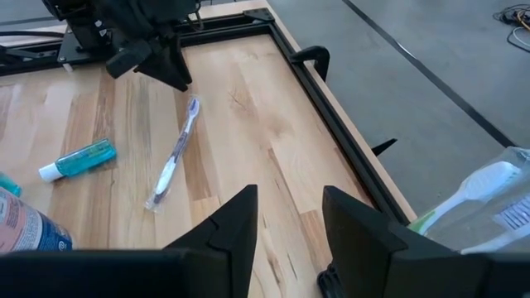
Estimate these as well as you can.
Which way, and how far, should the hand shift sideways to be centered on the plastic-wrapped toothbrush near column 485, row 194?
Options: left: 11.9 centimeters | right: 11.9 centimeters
right: 11.9 centimeters
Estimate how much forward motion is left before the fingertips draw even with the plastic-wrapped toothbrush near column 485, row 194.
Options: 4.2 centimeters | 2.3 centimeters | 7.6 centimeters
4.2 centimeters
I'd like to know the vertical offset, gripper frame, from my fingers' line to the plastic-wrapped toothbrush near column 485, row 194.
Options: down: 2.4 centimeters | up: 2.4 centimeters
down: 2.4 centimeters
